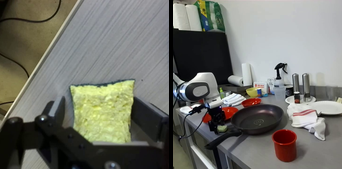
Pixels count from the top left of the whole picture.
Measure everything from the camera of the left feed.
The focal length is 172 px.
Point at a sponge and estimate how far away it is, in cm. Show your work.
Pixel: (102, 110)
Edge pixels: (73, 108), (131, 111)
Apparent size = √((131 − 73)² + (111 − 108)²) = 58 px
True size ≈ 5.0 cm
Depth = focal length × true size ÷ apparent size = 172 × 5.0 ÷ 58 = 14.8 cm
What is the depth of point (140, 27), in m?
0.132
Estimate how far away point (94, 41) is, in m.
0.137
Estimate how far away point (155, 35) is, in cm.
13.4
